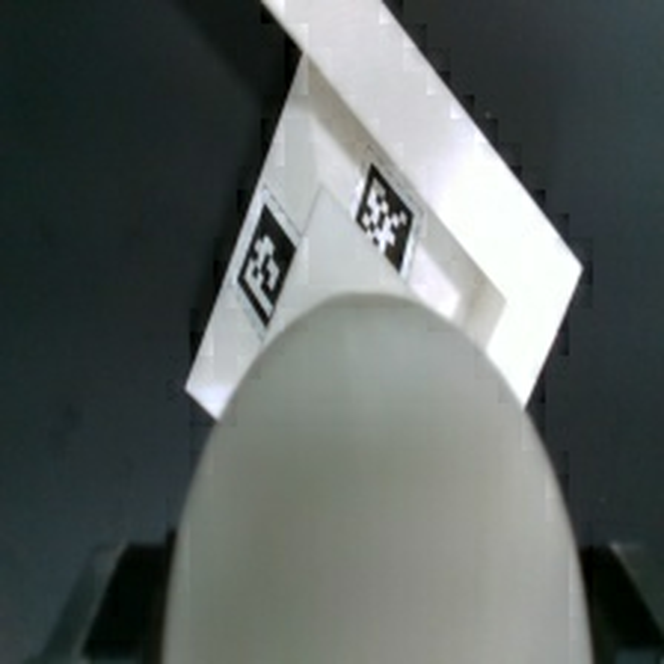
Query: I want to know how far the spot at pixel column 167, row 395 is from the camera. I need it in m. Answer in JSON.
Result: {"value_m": 0.195}
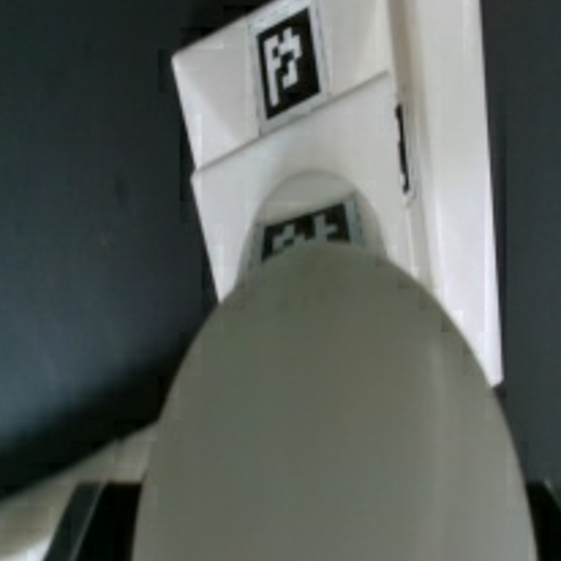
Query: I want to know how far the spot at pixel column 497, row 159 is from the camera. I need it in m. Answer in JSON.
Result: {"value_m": 0.187}
